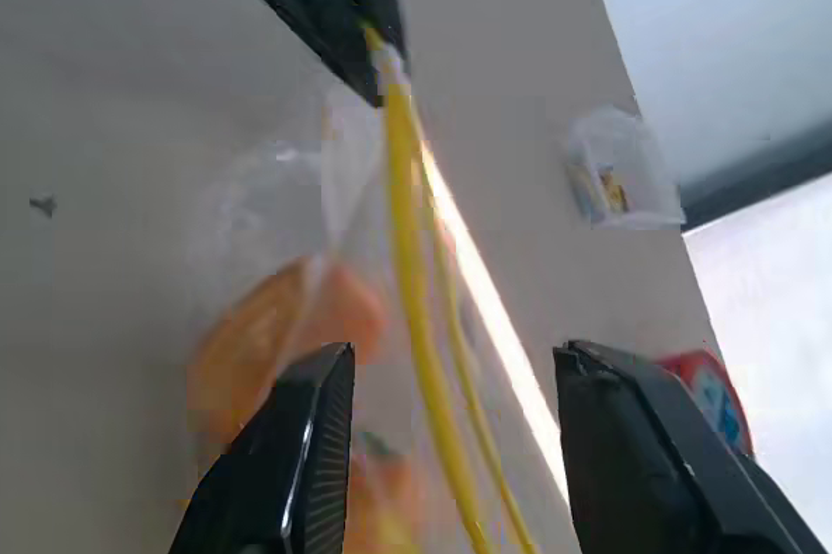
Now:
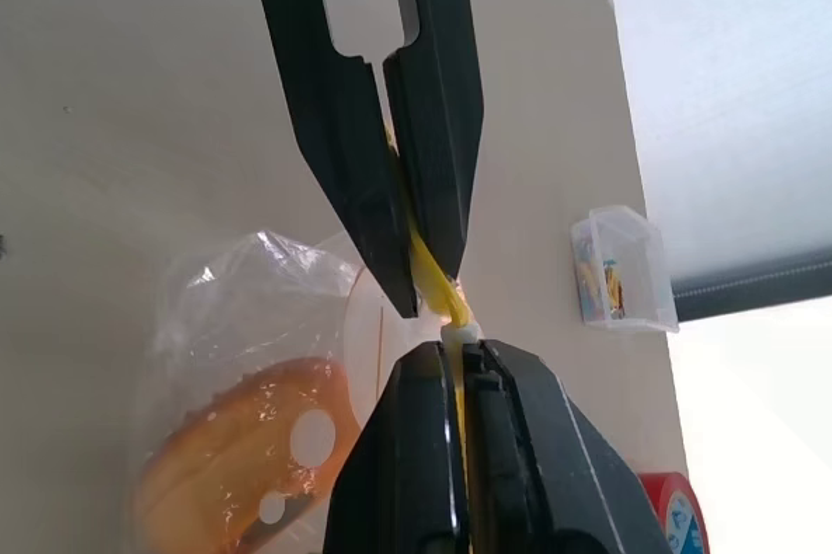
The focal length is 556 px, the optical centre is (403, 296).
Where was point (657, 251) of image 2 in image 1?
[650, 145]
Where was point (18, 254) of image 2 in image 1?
[65, 210]
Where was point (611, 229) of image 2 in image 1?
[598, 130]
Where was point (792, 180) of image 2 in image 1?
[791, 55]
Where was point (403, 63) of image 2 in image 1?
moved
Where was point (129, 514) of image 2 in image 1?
[194, 402]
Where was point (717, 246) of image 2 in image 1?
[725, 138]
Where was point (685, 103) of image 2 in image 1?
[669, 1]
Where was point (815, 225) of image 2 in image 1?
[822, 95]
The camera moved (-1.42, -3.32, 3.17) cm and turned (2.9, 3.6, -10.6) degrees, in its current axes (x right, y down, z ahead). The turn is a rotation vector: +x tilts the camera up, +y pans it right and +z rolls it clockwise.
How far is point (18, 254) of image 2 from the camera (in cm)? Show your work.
Match in image 1: (65, 210)
Lens distortion: small
With the camera's turn undone = (65, 210) rotated by (-2.9, -3.6, 10.6) degrees = (39, 170)
Shift in y = 170 - 254 = -84 px
Pixels from centre = 170 - 296 = -126 px
Depth = (focal length × move down - pixels from centre × move ahead) / shift = (556 × (-3.32) - (-126) × 3.17) / (-84) = (-1845.92 - (-399.42)) / (-84) = -1446.5 / (-84) = 17.2 cm
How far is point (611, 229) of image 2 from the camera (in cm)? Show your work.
Match in image 1: (598, 130)
Lens distortion: small
With the camera's turn undone = (598, 130) rotated by (-2.9, -3.6, 10.6) degrees = (581, 197)
Shift in y = 197 - 229 = -32 px
Pixels from centre = 197 - 296 = -99 px
Depth = (focal length × move down - pixels from centre × move ahead) / shift = (556 × (-3.32) - (-99) × 3.17) / (-32) = (-1845.92 - (-313.83)) / (-32) = -1532.09 / (-32) = 47.9 cm
